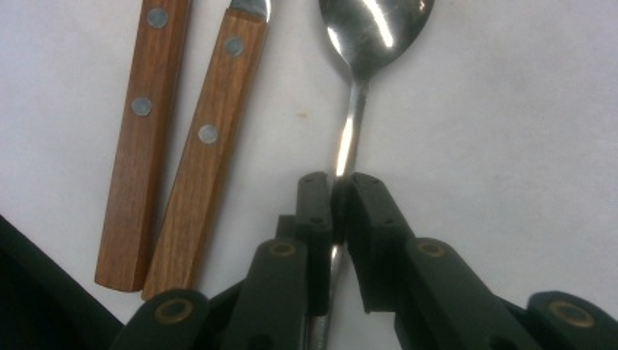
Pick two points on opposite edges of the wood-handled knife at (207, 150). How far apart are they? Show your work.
Physical size ≈ 1.4 cm
Endpoints: (186, 144), (231, 157)
Apparent size = √((231 - 186)² + (157 - 144)²) = 47 px
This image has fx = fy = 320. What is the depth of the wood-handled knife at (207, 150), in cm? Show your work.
Distance from the camera = focal length × physical size / apparent size = 320 × 1.4 / 47 = 9.5 cm
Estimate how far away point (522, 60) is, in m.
0.105
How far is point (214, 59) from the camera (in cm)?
9.5
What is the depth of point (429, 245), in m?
0.069
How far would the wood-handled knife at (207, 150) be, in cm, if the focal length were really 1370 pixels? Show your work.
Distance from the camera = focal length × physical size / apparent size = 1370 × 1.4 / 47 = 40.8 cm
